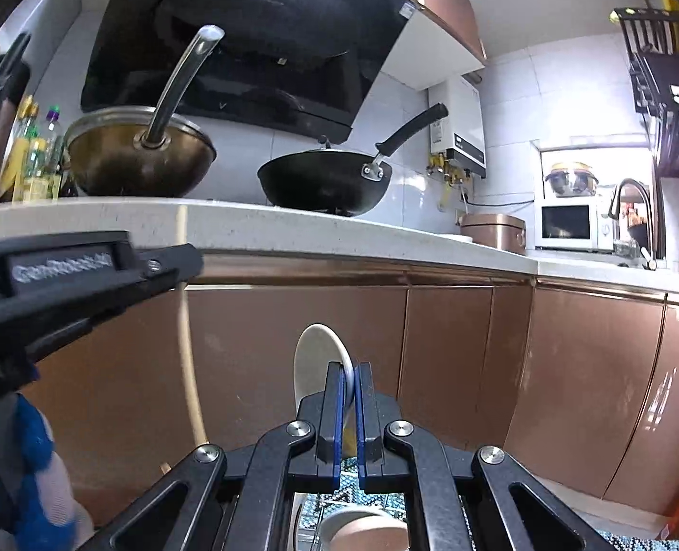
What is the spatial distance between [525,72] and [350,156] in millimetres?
1556

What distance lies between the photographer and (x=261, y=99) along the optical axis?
2.465 feet

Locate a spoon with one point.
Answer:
(321, 357)

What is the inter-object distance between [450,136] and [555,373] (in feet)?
3.50

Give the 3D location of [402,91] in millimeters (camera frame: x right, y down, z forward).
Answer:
(295, -893, 1198)

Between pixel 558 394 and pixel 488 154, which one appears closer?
pixel 558 394

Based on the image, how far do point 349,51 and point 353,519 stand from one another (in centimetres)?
101.9

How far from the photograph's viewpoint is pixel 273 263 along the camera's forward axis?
0.996 feet

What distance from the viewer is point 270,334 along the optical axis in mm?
305

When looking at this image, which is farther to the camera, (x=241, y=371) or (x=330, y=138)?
(x=330, y=138)

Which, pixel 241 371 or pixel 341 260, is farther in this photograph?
pixel 341 260

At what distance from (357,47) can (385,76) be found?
0.52 m

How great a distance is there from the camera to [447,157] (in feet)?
3.94

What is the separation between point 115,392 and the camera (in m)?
0.21

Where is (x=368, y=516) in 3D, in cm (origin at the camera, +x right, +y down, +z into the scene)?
(1.5, 13.4, 12.2)

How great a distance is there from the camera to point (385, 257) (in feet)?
1.26

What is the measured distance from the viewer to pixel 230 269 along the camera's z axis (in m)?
0.28

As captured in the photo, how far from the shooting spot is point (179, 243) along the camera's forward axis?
0.24 metres
